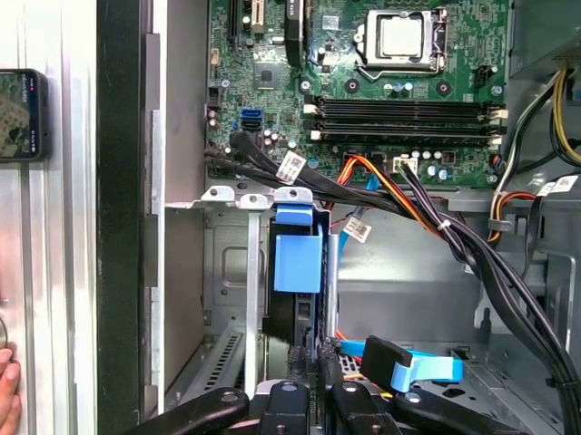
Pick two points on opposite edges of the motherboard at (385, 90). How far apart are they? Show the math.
Real span ≈ 24.2 cm
Opposite edges: (209, 86), (503, 94)
Span in pixels = √((503 − 209)² + (94 − 86)²) = 294 px
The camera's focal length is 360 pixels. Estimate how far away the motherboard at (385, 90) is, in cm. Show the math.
Depth = focal length × real span ÷ span in pixels = 360 × 24.2 ÷ 294 = 29.6 cm
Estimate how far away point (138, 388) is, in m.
0.152
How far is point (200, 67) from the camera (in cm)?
28.0
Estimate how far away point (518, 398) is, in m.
0.250
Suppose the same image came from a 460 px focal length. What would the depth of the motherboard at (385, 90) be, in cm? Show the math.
Depth = focal length × real span ÷ span in pixels = 460 × 24.2 ÷ 294 = 37.9 cm
